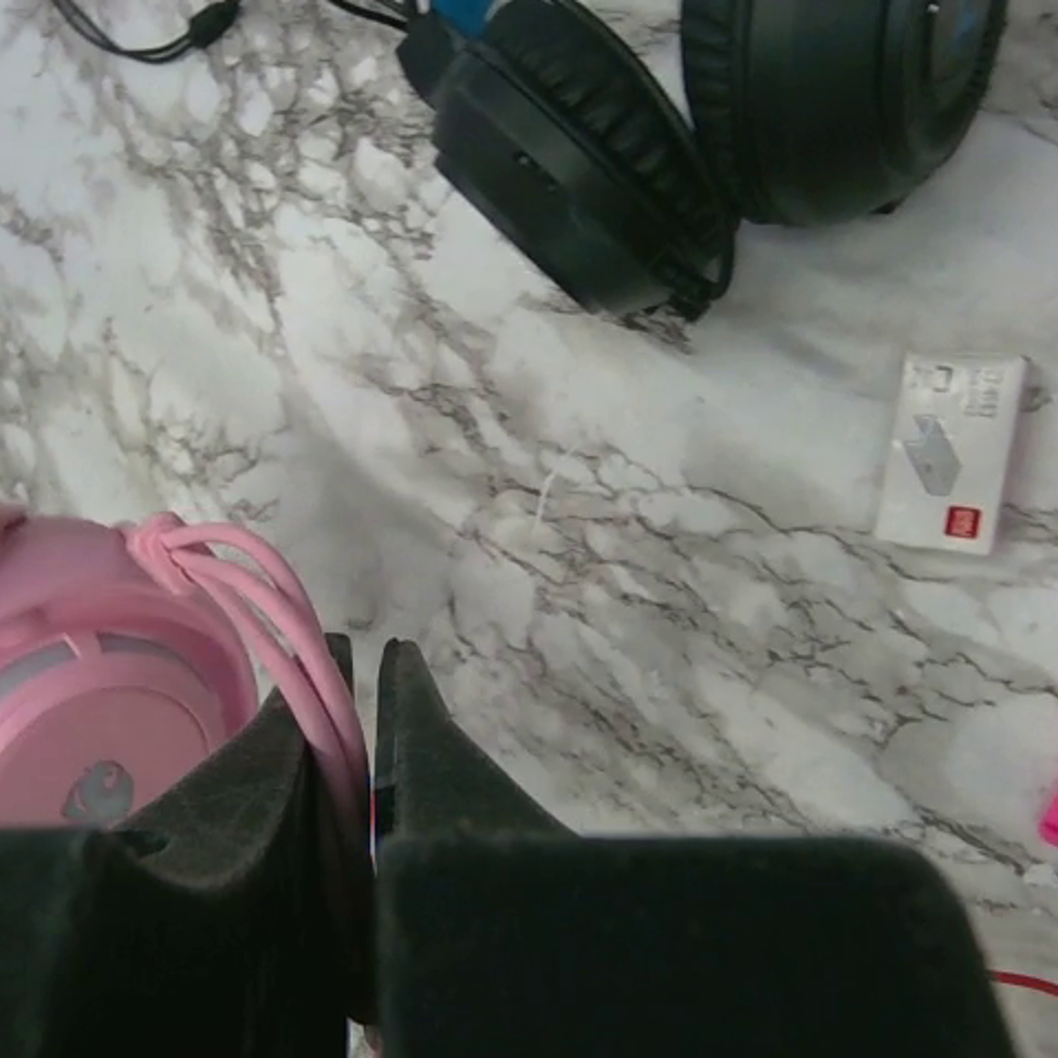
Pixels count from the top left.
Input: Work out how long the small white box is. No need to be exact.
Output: 5 cm
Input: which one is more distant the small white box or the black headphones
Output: the small white box
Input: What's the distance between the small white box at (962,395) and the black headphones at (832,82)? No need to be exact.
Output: 10 cm
